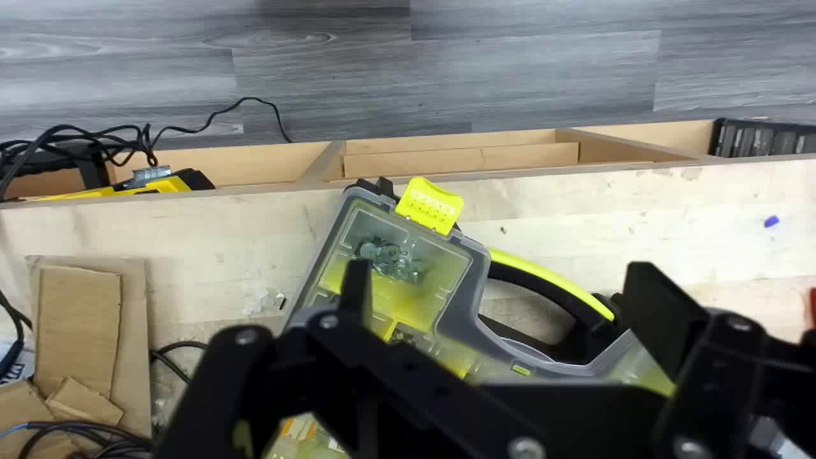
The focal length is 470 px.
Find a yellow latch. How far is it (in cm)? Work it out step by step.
Pixel: (431, 206)
Edges: (404, 192), (456, 219)
Span in the image = √((456 − 404)² + (219 − 192)²) = 59 px
Actual span ≈ 4.7 cm
Depth = focal length × actual span / span in the image = 470 × 4.7 / 59 = 37.4 cm
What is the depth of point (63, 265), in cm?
47.2
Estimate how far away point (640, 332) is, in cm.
14.9
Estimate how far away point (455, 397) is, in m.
0.084
